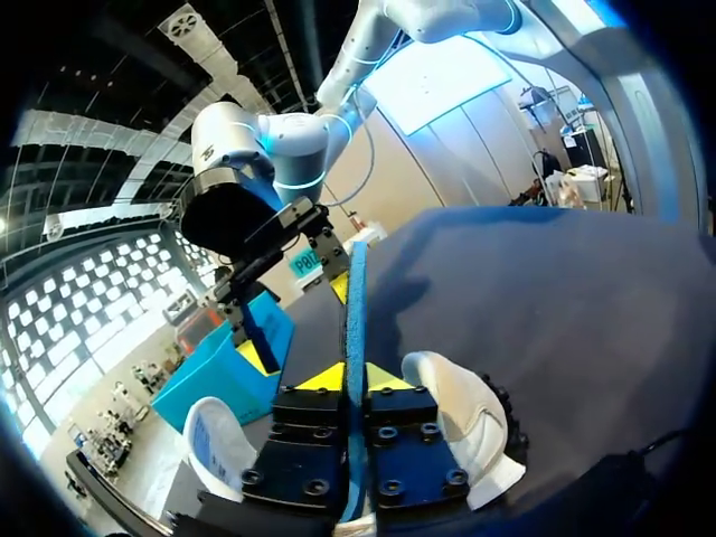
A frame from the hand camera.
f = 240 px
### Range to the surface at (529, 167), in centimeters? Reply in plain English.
Along the camera's viewing axis, the surface at (529, 167) is 193.9 centimeters out.

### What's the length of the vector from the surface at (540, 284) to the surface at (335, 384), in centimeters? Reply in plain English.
The straight-line distance between the surface at (540, 284) and the surface at (335, 384) is 27.6 centimeters.

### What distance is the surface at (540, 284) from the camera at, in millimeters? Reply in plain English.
The camera is separated from the surface at (540, 284) by 227 millimeters.

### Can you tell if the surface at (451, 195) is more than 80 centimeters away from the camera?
Yes

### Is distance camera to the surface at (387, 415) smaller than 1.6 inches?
No

